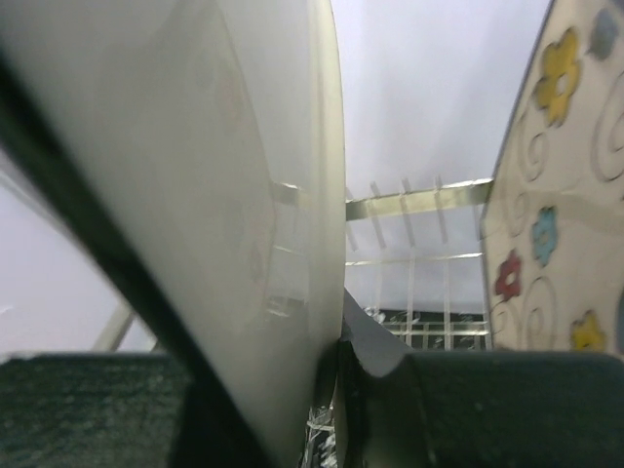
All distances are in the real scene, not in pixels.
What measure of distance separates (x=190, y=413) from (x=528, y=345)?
23.9 cm

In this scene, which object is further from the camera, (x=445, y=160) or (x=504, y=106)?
(x=445, y=160)

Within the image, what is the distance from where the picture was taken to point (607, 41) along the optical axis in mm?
163

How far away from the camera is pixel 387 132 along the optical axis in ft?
1.36

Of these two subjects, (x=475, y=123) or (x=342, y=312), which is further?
(x=475, y=123)

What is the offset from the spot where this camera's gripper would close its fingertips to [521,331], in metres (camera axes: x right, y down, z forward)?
(0.132, 0.040, 0.092)

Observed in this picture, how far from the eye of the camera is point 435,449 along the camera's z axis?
0.096 feet

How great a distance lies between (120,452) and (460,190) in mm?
350

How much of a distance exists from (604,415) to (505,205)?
29.1cm

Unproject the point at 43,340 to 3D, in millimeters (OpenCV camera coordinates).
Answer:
(-546, 206, 756)

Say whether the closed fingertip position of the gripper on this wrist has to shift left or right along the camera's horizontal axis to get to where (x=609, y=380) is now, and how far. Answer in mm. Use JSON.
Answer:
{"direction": "right", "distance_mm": 28}

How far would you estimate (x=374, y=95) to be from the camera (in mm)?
385

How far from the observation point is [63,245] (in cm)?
79.2

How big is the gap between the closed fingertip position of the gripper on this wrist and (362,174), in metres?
0.34

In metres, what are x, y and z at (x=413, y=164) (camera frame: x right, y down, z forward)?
(0.112, -0.085, 0.438)

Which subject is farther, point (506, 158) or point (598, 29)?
point (506, 158)

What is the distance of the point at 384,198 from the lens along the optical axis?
1.209ft

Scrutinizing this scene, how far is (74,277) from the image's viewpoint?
81.2 cm

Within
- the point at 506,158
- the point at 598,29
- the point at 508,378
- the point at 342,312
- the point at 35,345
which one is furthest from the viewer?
the point at 35,345

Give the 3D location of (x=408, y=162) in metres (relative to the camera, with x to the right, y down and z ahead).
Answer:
(0.106, -0.087, 0.438)

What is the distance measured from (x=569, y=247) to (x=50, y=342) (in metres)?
0.91

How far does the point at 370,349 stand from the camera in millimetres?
80

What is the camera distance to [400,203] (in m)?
0.37

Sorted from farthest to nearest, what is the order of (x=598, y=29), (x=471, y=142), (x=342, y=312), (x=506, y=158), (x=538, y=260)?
(x=471, y=142) > (x=506, y=158) > (x=538, y=260) > (x=598, y=29) > (x=342, y=312)

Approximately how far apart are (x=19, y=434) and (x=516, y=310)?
27.4cm

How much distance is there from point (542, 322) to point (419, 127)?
24.8cm

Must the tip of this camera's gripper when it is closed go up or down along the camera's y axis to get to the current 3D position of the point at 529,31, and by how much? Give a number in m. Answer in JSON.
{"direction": "up", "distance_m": 0.187}
